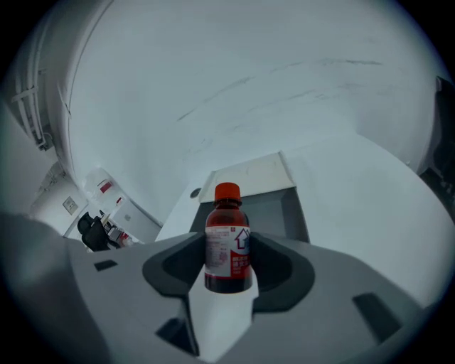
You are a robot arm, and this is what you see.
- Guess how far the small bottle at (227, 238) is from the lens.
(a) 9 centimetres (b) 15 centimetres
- a
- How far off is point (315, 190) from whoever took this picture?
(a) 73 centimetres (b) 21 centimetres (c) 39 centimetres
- b
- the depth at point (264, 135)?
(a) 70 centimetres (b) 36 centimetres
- b
